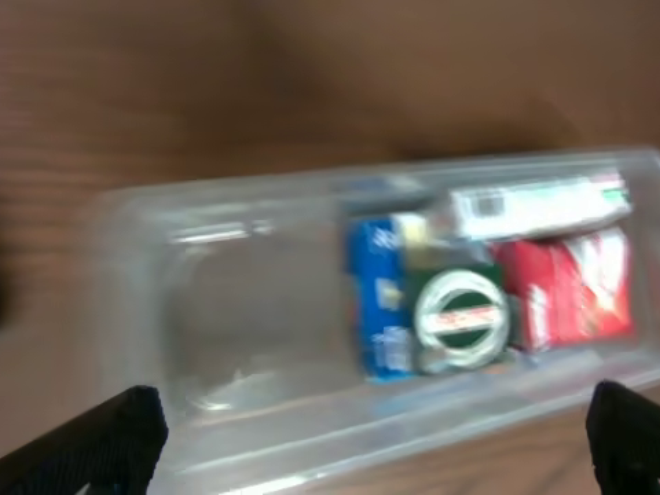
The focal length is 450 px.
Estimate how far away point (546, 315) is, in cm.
26.8
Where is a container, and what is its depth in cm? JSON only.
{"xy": [128, 275], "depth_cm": 26.5}
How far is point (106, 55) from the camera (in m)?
0.27
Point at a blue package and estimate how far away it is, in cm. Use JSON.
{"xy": [373, 297], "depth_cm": 27.5}
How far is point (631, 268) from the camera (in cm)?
29.6
